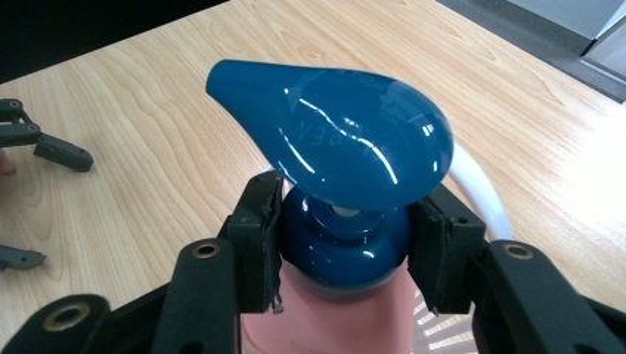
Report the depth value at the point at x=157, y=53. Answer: 0.370 meters
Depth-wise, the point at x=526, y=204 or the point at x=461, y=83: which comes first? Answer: the point at x=526, y=204
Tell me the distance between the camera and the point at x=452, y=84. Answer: 0.336 meters
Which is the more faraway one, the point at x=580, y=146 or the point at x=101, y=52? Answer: the point at x=101, y=52
